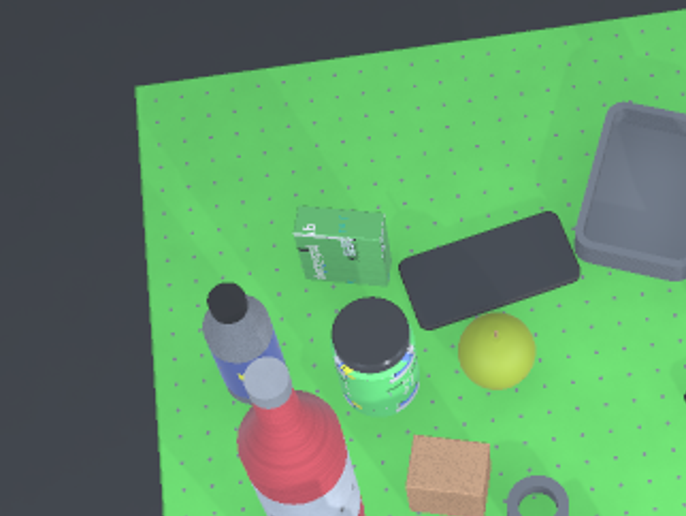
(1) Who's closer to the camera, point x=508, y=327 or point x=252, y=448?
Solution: point x=252, y=448
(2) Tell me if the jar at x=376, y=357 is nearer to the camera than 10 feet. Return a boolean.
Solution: true
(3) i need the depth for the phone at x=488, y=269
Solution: 4.6 feet
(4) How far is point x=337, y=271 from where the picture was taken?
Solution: 4.6 feet
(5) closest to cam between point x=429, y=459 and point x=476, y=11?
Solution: point x=429, y=459
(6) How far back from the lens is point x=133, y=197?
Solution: 7.4 feet
